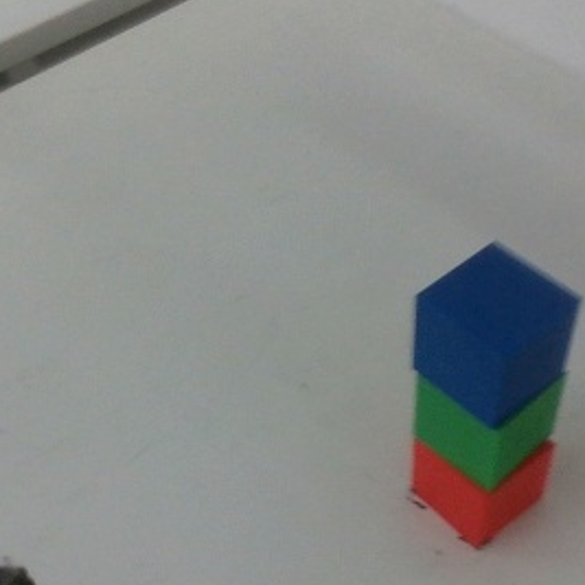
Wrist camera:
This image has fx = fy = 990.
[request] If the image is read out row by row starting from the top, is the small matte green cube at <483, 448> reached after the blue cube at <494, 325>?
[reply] yes
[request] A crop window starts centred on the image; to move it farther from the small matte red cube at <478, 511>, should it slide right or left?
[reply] left
